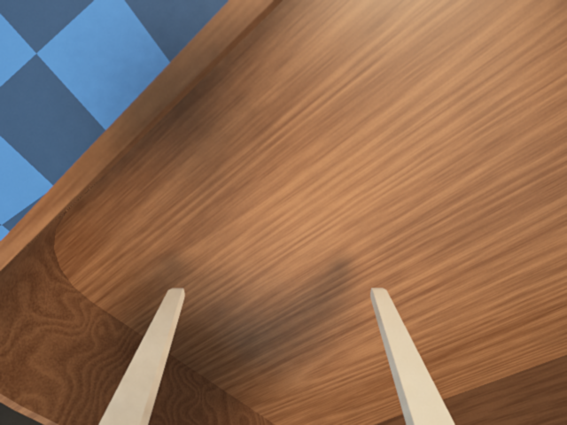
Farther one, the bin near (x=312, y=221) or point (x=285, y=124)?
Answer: the bin near (x=312, y=221)
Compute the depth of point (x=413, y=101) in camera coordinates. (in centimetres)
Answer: 12.9 centimetres
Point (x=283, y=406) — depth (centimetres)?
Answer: 23.8 centimetres
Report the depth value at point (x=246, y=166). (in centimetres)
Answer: 14.6 centimetres
